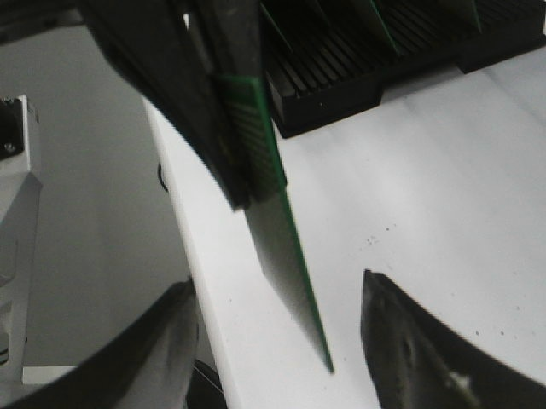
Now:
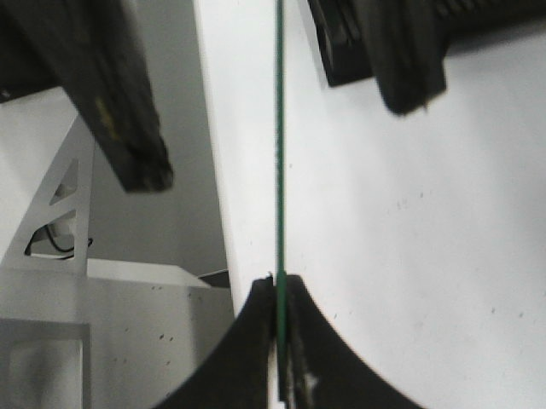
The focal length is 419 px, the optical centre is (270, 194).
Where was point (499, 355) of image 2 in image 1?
hidden
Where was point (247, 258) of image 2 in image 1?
[232, 311]
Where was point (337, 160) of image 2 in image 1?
[304, 202]
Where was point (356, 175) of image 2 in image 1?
[324, 213]
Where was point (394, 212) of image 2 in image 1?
[368, 242]
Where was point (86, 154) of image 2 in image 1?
[26, 235]
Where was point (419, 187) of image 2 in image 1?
[385, 216]
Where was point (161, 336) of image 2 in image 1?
out of view
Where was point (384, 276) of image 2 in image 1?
hidden
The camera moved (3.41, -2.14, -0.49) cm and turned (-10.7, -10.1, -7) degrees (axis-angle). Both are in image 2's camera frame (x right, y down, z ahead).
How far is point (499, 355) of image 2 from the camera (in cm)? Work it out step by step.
Match in image 1: hidden, so can't triangulate
Estimated depth ≈ 23.4 cm
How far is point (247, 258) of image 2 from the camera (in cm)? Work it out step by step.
Match in image 1: (232, 311)
Lens distortion: small
Corrected for the turn = (232, 311) rotated by (10.7, 10.1, 7) degrees = (297, 229)
Parallax in x = 297 − 247 = 50 px
Pixels from centre = 297 − 270 = 27 px
Depth = (focal length × move right − pixels from centre × move ahead) ÷ parallax = (419 × 3.41 − 27 × (-0.49)) ÷ 50 = (1428.79 − (-13.23)) ÷ 50 = 1442.02 ÷ 50 = 28.8 cm
